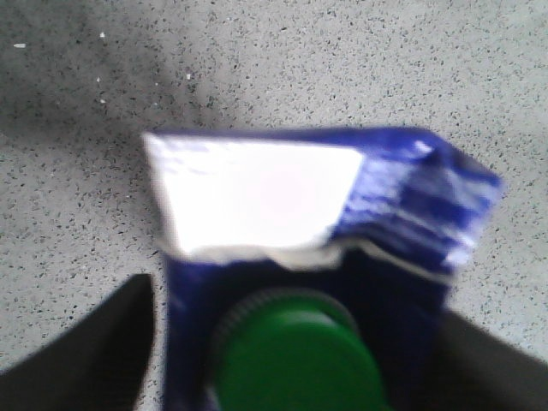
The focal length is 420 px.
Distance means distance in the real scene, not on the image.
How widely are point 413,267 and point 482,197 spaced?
0.045m

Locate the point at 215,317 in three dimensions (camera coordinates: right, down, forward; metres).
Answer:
(-0.013, 0.030, 0.095)

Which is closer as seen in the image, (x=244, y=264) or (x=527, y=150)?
(x=244, y=264)

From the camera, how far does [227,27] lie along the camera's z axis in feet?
0.943

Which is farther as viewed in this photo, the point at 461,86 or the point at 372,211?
the point at 461,86

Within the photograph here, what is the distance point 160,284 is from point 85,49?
16.0cm

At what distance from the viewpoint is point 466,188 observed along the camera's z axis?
0.136 m

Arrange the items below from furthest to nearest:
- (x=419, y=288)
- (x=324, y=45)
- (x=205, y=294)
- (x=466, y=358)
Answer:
1. (x=324, y=45)
2. (x=419, y=288)
3. (x=205, y=294)
4. (x=466, y=358)

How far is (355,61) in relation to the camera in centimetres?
29.7

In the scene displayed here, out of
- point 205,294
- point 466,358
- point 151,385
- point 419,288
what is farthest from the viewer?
point 151,385

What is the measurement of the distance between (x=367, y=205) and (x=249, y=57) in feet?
0.656

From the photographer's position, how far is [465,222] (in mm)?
130

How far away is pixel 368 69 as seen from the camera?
29.8 cm

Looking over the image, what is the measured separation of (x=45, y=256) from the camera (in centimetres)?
26.4

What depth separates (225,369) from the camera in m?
0.077

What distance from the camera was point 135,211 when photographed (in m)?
0.272

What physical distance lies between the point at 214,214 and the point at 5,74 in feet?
0.778

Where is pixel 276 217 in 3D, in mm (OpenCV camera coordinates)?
(1, 8, 107)

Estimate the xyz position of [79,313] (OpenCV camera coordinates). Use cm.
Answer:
(-12.2, 8.0, 26.5)

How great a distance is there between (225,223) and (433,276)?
2.46 inches

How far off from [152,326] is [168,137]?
0.049 metres

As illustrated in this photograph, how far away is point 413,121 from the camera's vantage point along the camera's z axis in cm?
30.0
